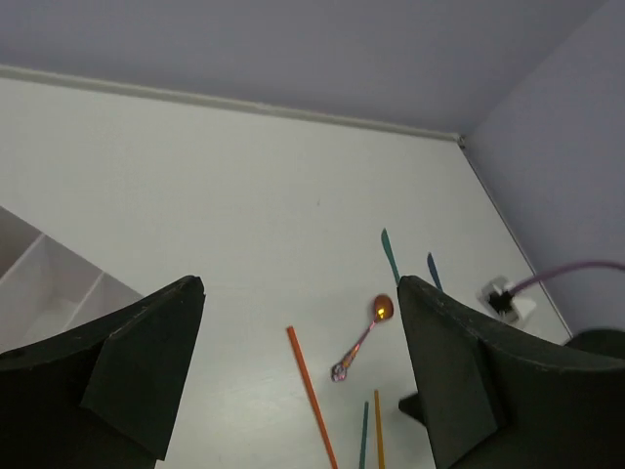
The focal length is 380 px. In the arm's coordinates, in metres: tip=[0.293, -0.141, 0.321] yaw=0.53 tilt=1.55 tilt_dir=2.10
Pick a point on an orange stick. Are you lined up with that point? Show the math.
Orange stick: at (289, 329)
Where the gripper would land if it went straight down: (182, 433)
Offset right in the picture ≈ 0.103 m
Offset up in the picture ≈ 0.125 m
Picture right, in the arm's axes = (cos(yaw), sin(yaw)) = (cos(0.53), sin(0.53)) = (0.863, 0.506)
Picture up, in the arm's axes = (-sin(yaw), cos(yaw)) = (-0.506, 0.863)
Move = offset right × picture right + offset up × picture up = 0.103 × (0.863, 0.506) + 0.125 × (-0.506, 0.863) = (0.026, 0.160) m
Target = tip + move = (0.293, -0.141) + (0.026, 0.160) = (0.319, 0.019) m
Length of the move = √(0.026² + 0.160²) = 0.162 m
Lined up (within 0.02 m)? 0.162 ≥ 0.02, so no
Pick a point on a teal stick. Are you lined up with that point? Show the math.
Teal stick: at (365, 419)
Where the gripper would land if it went straight down: (182, 433)
Offset right in the picture ≈ 0.208 m
Offset up in the picture ≈ 0.032 m
Picture right, in the arm's axes = (cos(yaw), sin(yaw)) = (cos(0.53), sin(0.53)) = (0.863, 0.506)
Picture up, in the arm's axes = (-sin(yaw), cos(yaw)) = (-0.506, 0.863)
Move = offset right × picture right + offset up × picture up = 0.208 × (0.863, 0.506) + 0.032 × (-0.506, 0.863) = (0.163, 0.133) m
Target = tip + move = (0.293, -0.141) + (0.163, 0.133) = (0.456, -0.008) m
Length of the move = √(0.163² + 0.133²) = 0.210 m
Lined up (within 0.02 m)? 0.210 ≥ 0.02, so no
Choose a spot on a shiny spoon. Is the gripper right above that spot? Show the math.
Shiny spoon: at (383, 303)
Where the gripper would land if it went straight down: (182, 433)
Offset right in the picture ≈ 0.242 m
Offset up in the picture ≈ 0.189 m
Picture right, in the arm's axes = (cos(yaw), sin(yaw)) = (cos(0.53), sin(0.53)) = (0.863, 0.506)
Picture up, in the arm's axes = (-sin(yaw), cos(yaw)) = (-0.506, 0.863)
Move = offset right × picture right + offset up × picture up = 0.242 × (0.863, 0.506) + 0.189 × (-0.506, 0.863) = (0.113, 0.286) m
Target = tip + move = (0.293, -0.141) + (0.113, 0.286) = (0.406, 0.145) m
Length of the move = √(0.113² + 0.286²) = 0.308 m
Lined up (within 0.02 m)? 0.308 ≥ 0.02, so no
